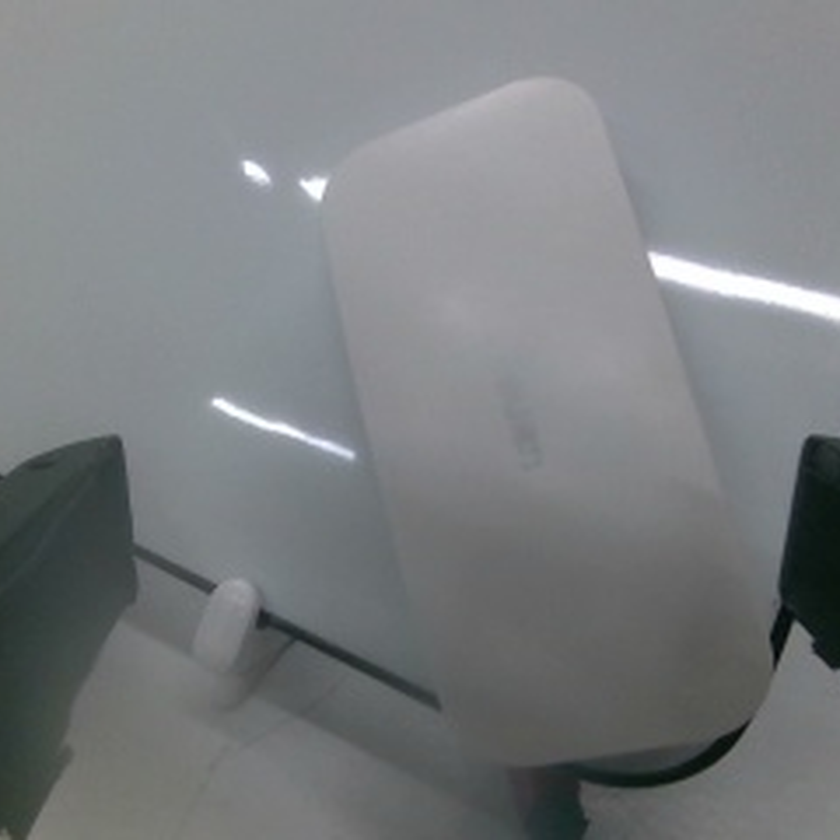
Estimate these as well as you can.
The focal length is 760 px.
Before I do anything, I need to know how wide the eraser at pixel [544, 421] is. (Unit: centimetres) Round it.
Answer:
The real width of the eraser at pixel [544, 421] is roughly 7 centimetres.
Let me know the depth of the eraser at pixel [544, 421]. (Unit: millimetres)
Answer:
The distance between the lens and the eraser at pixel [544, 421] is 162 millimetres.
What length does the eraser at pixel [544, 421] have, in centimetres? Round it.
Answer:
Measured along its longest side, the eraser at pixel [544, 421] is about 14 centimetres.
